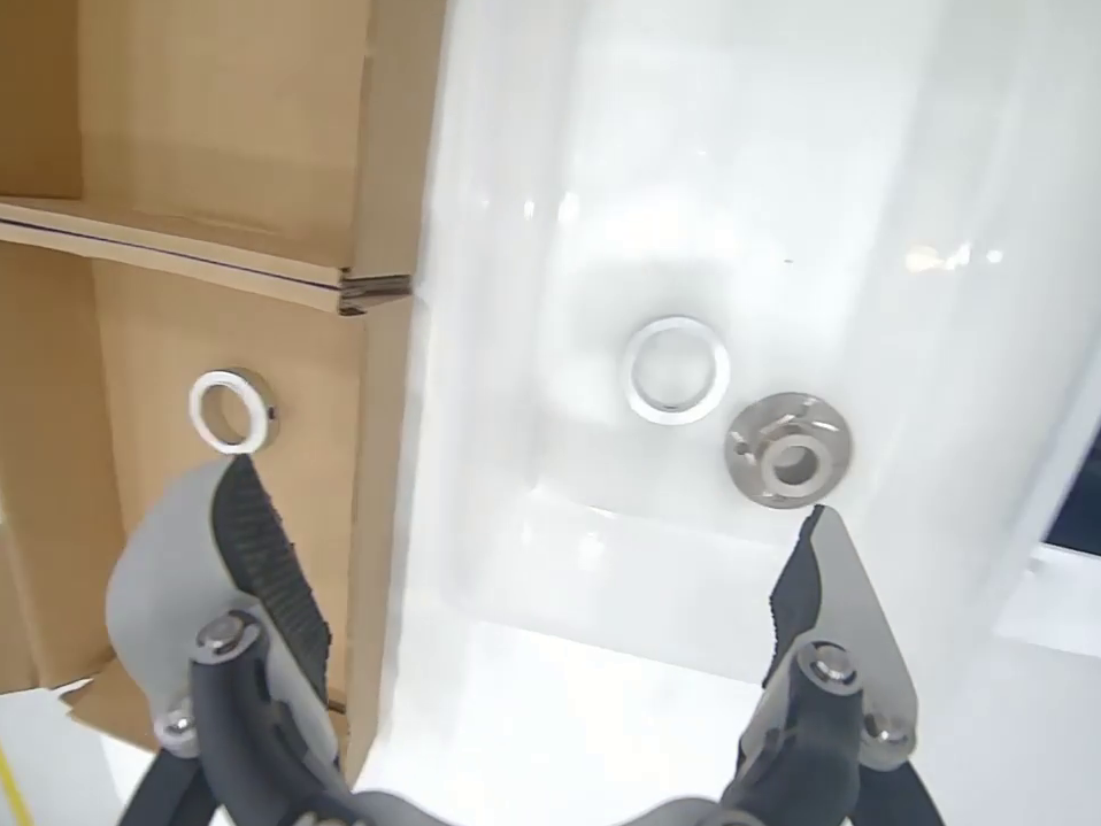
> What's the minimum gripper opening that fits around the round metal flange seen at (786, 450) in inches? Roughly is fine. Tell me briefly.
Maybe 2 inches.
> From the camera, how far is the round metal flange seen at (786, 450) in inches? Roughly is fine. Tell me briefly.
About 10 inches.
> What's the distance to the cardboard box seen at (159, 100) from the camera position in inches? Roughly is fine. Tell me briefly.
Roughly 10 inches from the viewpoint.
